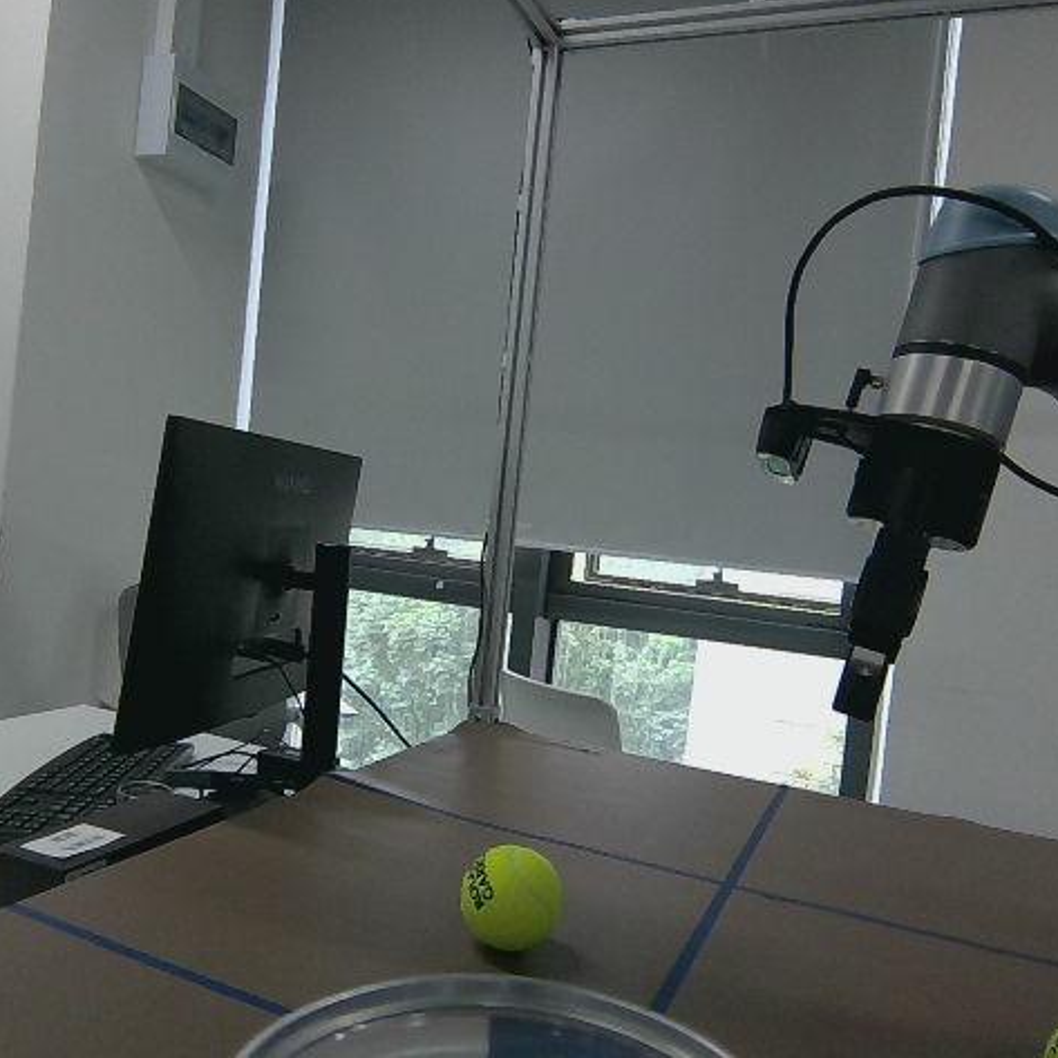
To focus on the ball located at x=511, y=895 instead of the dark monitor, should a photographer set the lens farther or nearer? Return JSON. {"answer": "nearer"}
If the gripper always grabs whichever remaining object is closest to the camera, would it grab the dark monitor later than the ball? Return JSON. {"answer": "yes"}
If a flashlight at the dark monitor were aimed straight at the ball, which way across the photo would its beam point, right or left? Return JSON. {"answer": "right"}
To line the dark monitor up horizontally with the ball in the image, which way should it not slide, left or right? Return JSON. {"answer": "left"}
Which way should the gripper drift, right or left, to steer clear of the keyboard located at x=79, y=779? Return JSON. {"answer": "right"}
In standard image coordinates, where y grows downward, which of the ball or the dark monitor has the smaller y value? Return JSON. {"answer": "the dark monitor"}
